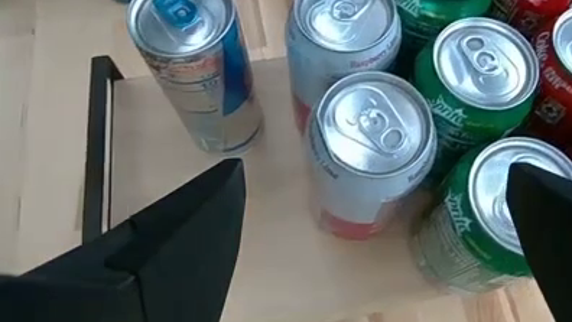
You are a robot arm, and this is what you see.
Only counting the approach direction, the blue can at (194, 55) is forward of the fingertip plane by 13 centimeters.
Measured sideways from the fingers, the position of the blue can at (194, 55) is 9 centimeters to the left.
